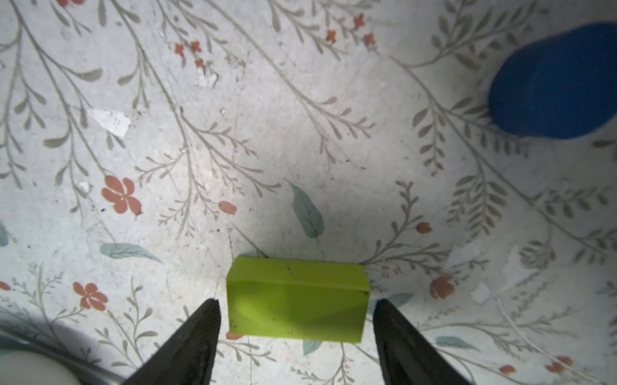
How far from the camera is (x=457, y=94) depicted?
78 millimetres

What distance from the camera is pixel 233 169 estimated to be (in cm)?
9.1

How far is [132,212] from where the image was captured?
0.327ft

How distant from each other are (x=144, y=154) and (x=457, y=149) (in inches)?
5.00

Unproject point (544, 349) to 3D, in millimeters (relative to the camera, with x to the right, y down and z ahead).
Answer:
(127, 77, 111)

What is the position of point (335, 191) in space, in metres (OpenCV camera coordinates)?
(0.016, 0.001, 0.092)

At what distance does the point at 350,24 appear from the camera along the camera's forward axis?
0.243ft

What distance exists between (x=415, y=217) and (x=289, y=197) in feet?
0.18

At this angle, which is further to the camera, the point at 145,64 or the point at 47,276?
the point at 47,276

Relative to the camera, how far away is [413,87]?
0.08m

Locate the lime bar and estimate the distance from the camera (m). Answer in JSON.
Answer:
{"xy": [297, 289], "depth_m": 0.088}

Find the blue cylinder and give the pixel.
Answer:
[554, 83]

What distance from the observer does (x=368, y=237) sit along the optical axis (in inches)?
3.84

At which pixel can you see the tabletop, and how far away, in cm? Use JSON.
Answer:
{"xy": [234, 150], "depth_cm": 8.9}

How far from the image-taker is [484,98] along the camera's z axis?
78mm

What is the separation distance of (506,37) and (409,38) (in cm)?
3.2

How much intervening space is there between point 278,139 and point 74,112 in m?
0.08

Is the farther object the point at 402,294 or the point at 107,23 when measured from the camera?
the point at 402,294

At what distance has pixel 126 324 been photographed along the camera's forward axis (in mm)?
121
